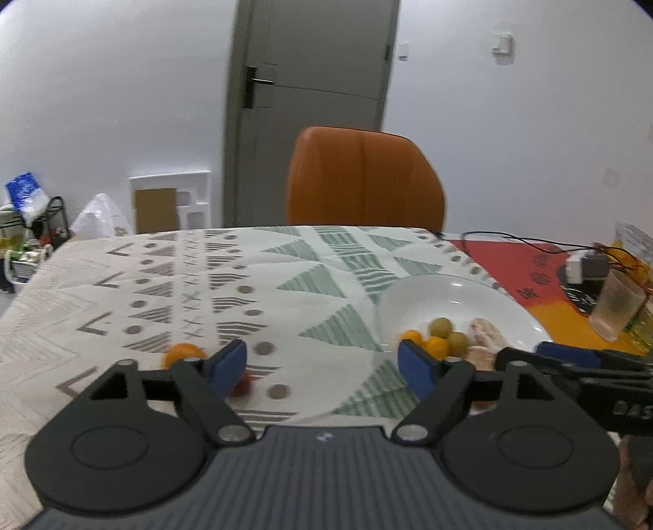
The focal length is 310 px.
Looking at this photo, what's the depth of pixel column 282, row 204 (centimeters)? ~173 centimeters.
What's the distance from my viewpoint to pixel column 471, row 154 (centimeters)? ~105 centimeters.
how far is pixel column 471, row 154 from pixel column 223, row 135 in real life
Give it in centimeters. ~121 centimeters.
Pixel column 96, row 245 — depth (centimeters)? ~39 centimeters.
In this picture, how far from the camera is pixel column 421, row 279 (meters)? ~0.34 meters.
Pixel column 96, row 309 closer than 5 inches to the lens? No.
